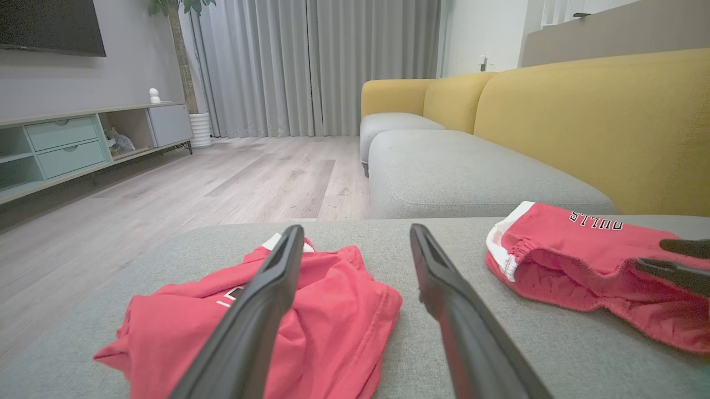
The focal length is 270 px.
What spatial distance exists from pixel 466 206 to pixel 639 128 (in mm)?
463

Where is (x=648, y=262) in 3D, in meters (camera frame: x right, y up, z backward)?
(0.259, -0.045, -0.226)

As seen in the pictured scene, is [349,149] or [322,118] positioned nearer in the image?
[349,149]

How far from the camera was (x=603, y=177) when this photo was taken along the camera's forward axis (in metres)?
0.705

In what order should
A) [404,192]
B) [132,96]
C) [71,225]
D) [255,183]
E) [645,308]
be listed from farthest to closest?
[132,96] → [255,183] → [71,225] → [404,192] → [645,308]

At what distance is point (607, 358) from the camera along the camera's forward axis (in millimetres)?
199

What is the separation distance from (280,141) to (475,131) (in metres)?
2.299

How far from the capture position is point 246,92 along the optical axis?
3.326 m

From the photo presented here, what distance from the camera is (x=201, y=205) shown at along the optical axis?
145.7 cm

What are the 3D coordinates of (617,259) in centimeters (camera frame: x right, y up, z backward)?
(26.5, -4.8, -26.3)

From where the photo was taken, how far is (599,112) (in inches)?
28.45

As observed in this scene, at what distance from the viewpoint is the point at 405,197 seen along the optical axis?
655mm

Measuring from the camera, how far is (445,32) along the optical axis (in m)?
2.875

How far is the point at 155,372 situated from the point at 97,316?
0.183 meters

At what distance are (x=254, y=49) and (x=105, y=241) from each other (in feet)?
9.484

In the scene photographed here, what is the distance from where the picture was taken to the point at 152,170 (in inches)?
83.07

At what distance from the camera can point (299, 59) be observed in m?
3.186

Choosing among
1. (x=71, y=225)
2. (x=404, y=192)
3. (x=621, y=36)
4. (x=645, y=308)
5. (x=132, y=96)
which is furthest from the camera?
(x=132, y=96)

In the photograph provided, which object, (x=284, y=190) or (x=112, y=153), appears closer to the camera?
(x=284, y=190)

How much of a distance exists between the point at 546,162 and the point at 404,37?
285.6cm

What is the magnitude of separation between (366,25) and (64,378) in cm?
366.3

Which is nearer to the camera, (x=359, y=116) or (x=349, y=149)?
(x=349, y=149)

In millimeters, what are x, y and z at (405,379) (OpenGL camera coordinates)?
(37, -121, -192)
